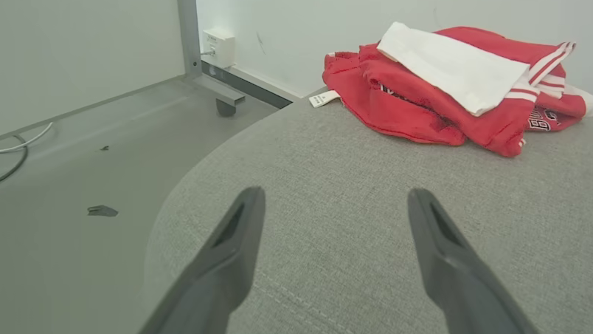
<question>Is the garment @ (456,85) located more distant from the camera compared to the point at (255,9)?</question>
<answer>Nope.</answer>
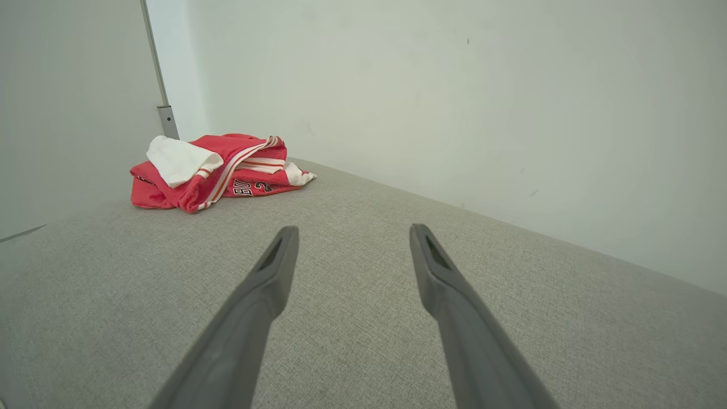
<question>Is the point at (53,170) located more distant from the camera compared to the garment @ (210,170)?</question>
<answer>Yep.</answer>
